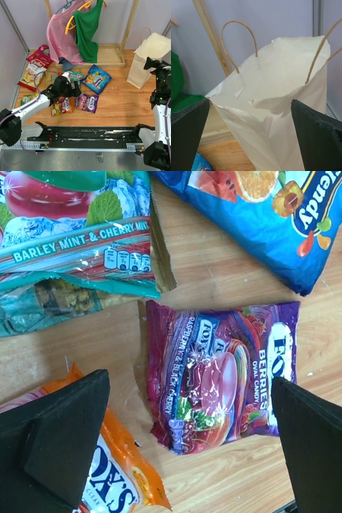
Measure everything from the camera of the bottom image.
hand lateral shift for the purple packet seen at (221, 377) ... 1 inch to the right
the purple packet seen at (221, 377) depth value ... 9 inches
